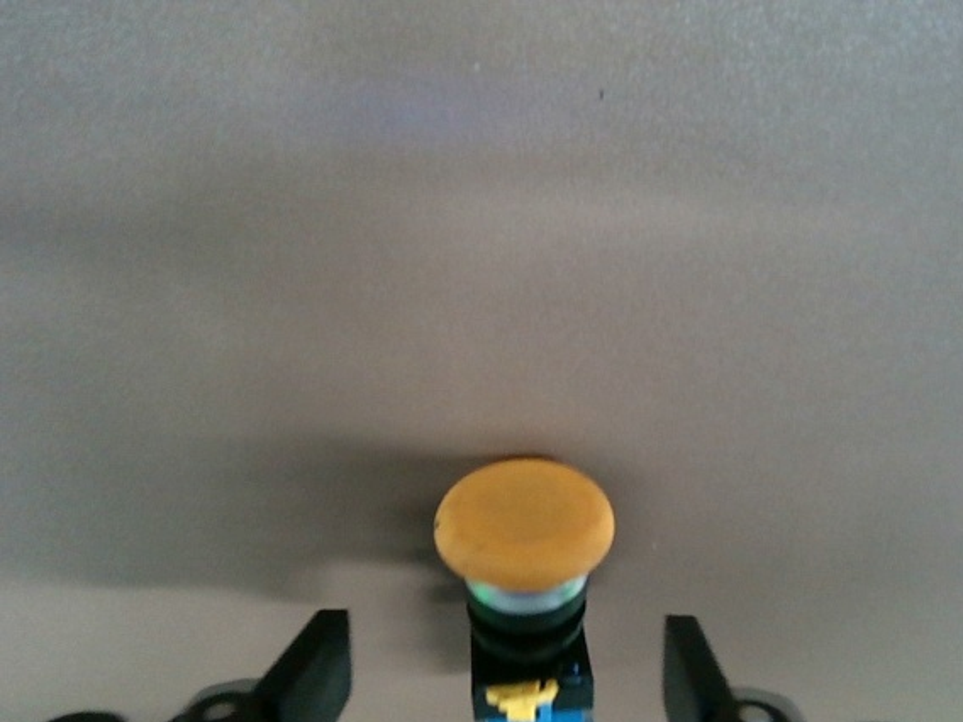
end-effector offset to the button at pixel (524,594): right by 0.5 centimeters / up by 2.6 centimeters / back by 2.3 centimeters
